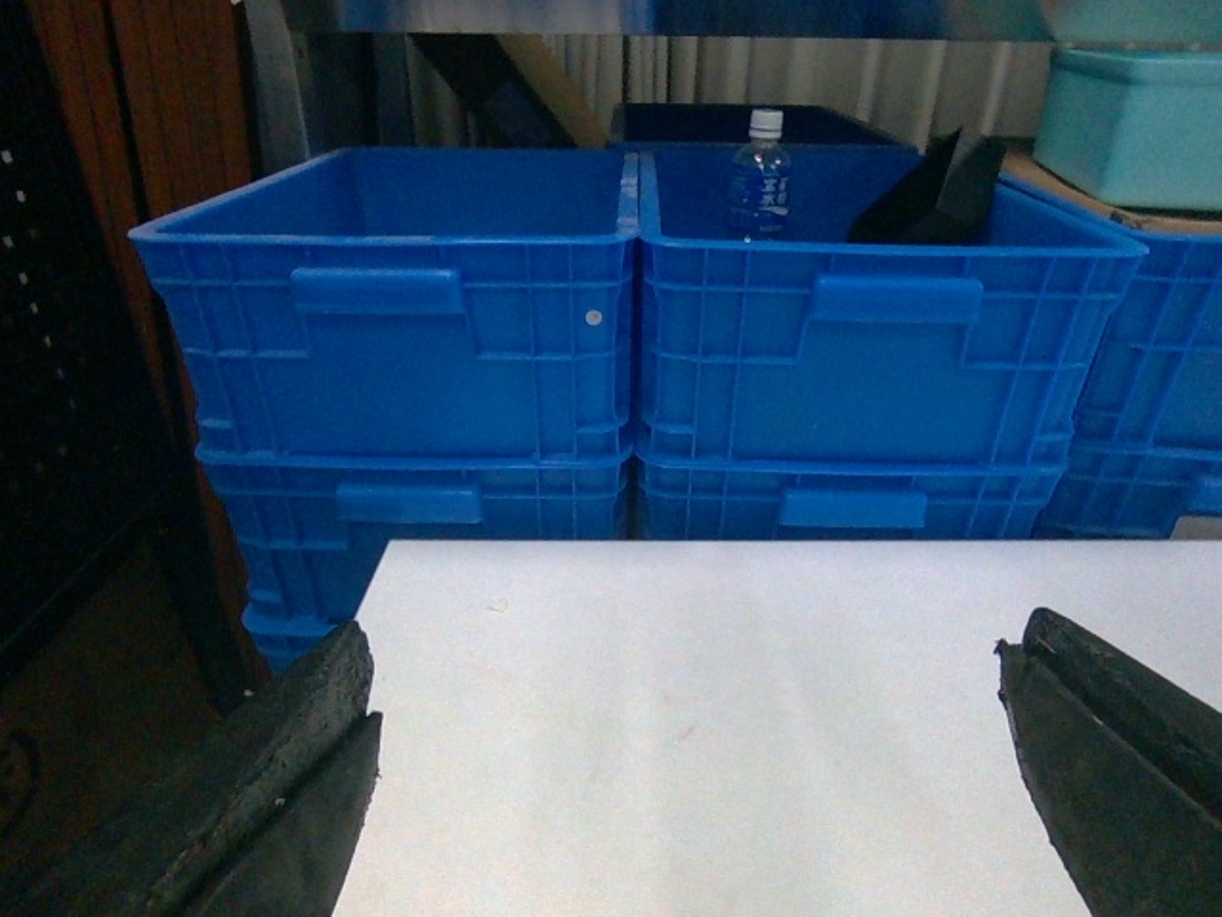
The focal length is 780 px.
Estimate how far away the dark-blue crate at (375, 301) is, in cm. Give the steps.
Physical span ≈ 29.2 cm
Opposite edges: (166, 298), (630, 305)
Span in pixels = √((630 - 166)² + (305 - 298)²) = 464 px
Distance from the camera = focal length × physical span / span in pixels = 780 × 29.2 / 464 = 49.1 cm
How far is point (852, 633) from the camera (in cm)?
47.6
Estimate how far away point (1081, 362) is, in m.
0.514
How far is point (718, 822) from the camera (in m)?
0.359
